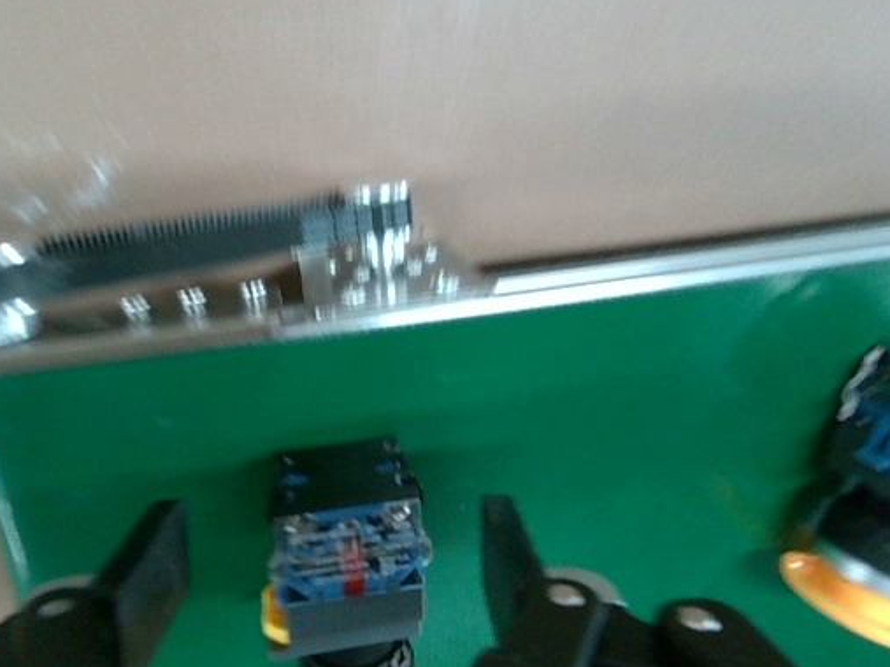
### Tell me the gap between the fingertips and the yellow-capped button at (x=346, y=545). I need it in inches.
0.3 in

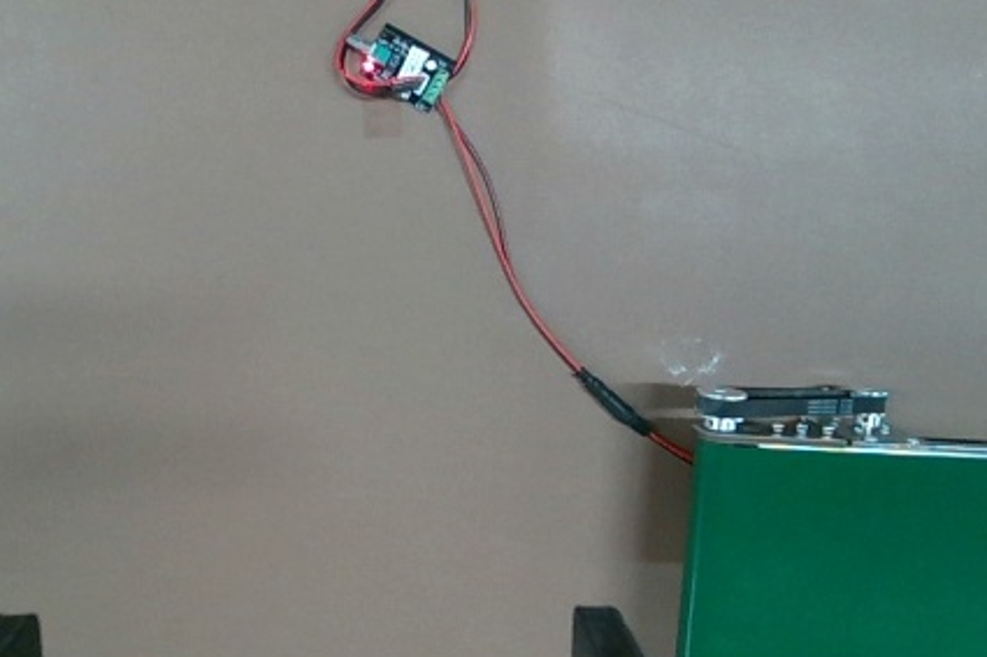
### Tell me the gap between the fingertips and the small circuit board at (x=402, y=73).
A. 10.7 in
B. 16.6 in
B

